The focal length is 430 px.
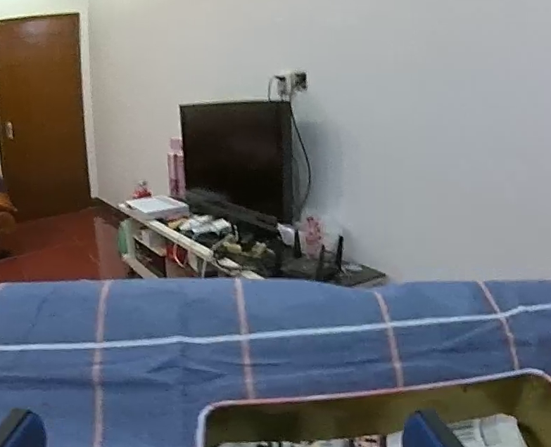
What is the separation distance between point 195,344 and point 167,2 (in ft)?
8.65

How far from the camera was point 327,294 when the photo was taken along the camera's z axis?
0.28 metres

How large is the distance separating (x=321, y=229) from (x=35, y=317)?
1287 millimetres

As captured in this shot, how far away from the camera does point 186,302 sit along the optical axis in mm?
262

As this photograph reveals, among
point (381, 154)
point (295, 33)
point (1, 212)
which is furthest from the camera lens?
point (1, 212)

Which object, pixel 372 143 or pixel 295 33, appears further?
pixel 295 33

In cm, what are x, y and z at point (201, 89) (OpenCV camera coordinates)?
(-37.3, -72.1, 219.9)

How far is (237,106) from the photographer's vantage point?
5.494 feet

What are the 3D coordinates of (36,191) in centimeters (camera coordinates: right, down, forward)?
(-233.4, -38.7, 380.8)

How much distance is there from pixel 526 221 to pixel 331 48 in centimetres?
87.1

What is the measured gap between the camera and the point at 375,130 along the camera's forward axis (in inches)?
53.24

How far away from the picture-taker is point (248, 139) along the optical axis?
65.19 inches

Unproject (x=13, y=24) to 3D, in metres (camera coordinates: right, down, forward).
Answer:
(-2.436, -2.078, 3.325)

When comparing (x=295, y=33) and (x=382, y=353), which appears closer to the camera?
(x=382, y=353)

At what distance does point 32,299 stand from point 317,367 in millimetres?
194

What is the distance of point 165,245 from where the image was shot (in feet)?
6.43

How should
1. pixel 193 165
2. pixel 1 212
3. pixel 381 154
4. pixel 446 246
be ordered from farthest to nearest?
1. pixel 1 212
2. pixel 193 165
3. pixel 381 154
4. pixel 446 246

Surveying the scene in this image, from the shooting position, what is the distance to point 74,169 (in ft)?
13.23

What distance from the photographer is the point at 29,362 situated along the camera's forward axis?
0.737ft

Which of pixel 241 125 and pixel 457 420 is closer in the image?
pixel 457 420

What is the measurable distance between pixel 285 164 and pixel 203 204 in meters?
0.61

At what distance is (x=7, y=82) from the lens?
3.42 meters

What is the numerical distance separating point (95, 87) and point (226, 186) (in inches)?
108.13
